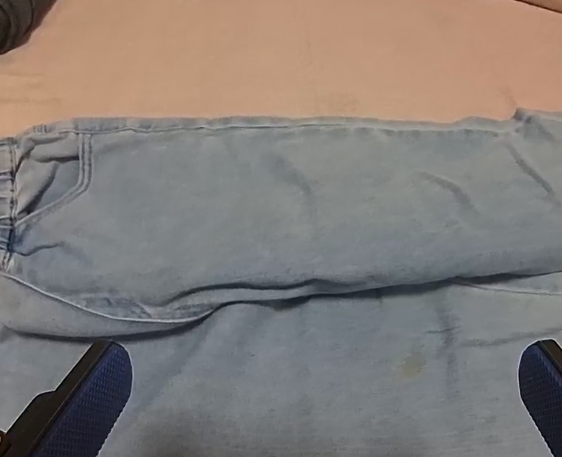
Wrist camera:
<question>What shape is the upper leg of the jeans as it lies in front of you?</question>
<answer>Long and roughly rectangular</answer>
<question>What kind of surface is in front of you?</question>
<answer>It is a flat surface covered with a pinkish-peach cloth, like a bedsheet.</answer>
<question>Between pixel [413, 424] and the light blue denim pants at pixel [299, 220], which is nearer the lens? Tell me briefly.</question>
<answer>That would be pixel [413, 424].</answer>
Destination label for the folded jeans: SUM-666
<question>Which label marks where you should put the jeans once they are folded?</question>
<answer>The folded jeans should go to the place labelled SUM-666.</answer>
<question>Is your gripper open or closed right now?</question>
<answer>It is open.</answer>
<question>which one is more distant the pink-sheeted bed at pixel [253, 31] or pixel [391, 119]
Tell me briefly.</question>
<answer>The pink-sheeted bed at pixel [253, 31] is further away.</answer>
